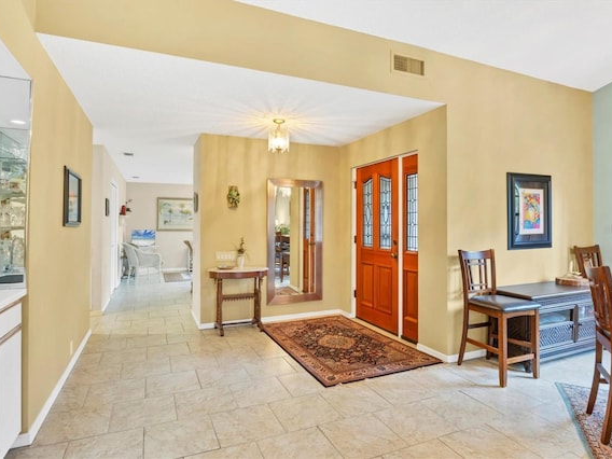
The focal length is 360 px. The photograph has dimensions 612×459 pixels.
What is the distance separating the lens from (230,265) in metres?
4.59

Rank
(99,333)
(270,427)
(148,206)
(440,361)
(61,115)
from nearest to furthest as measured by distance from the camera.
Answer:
(270,427) < (61,115) < (440,361) < (99,333) < (148,206)

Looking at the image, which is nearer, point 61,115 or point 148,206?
point 61,115

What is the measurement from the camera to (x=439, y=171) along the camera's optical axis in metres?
3.59

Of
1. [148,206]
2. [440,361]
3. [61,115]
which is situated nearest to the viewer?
[61,115]

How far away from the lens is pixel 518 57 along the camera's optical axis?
3629mm

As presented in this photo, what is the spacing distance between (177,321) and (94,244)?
1753 millimetres

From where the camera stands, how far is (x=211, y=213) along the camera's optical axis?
457 centimetres

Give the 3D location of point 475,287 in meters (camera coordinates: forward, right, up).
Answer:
(3.50, 1.64, -0.56)

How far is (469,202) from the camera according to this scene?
362cm

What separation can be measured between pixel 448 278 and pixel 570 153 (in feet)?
7.69

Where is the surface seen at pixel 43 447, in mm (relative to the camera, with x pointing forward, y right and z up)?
(2084, -1559, -1296)

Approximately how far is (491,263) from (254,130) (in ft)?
9.85

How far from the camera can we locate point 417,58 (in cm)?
337

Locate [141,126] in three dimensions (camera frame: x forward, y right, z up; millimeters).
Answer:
(4100, -1911, 1196)

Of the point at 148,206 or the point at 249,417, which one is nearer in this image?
the point at 249,417

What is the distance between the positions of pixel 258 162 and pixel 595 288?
12.3 feet

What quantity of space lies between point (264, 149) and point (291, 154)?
1.32 feet

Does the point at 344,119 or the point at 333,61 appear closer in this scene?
the point at 333,61

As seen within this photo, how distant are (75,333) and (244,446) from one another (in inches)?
89.5

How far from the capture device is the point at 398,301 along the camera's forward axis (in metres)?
4.30

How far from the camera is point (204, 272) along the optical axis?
178 inches

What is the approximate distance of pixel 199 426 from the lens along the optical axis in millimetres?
2327
